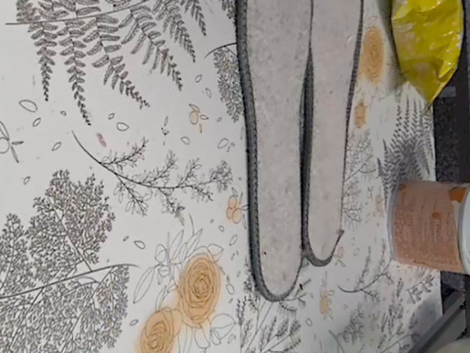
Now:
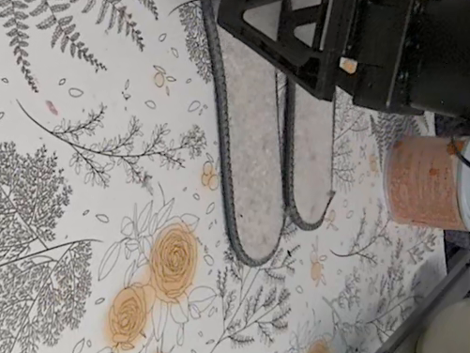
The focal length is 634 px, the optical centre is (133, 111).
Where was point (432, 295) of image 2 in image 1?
[429, 334]
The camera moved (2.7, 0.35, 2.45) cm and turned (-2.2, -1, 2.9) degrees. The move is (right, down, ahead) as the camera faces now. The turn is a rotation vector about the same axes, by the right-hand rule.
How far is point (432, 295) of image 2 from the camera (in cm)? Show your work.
In image 1: (429, 334)
Lens distortion: small, but non-square pixels can throw off triangulation
Estimated depth ≈ 61.6 cm
